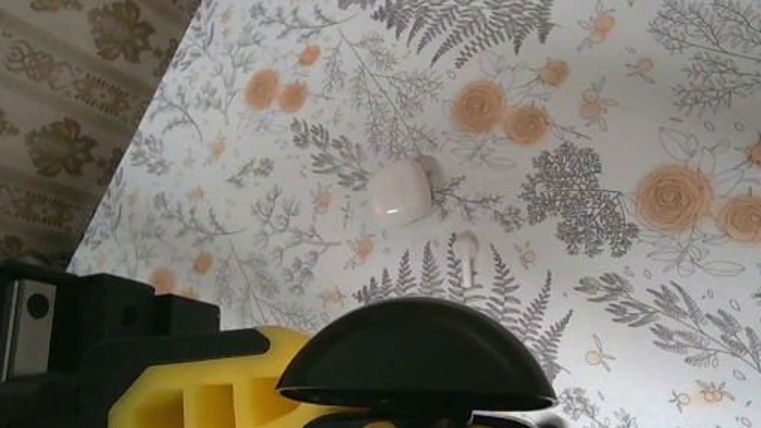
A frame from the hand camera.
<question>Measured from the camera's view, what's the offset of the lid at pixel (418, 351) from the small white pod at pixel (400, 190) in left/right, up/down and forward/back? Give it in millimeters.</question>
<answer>Right by 14 millimeters, down by 51 millimeters and back by 315 millimeters.</answer>
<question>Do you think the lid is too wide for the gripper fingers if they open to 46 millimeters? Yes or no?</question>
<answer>No.</answer>
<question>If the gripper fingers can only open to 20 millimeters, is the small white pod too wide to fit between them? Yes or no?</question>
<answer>Yes.</answer>
